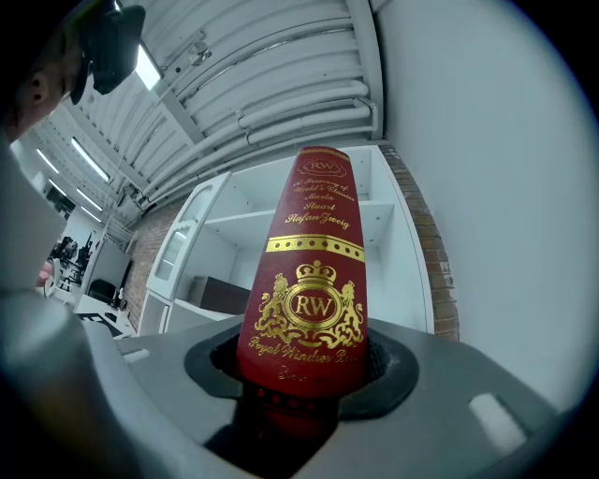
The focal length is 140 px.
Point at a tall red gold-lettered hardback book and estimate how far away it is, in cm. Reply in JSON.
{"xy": [302, 338], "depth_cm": 6.1}
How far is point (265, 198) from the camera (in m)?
0.799
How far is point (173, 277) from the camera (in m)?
0.401
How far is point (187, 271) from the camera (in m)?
0.440
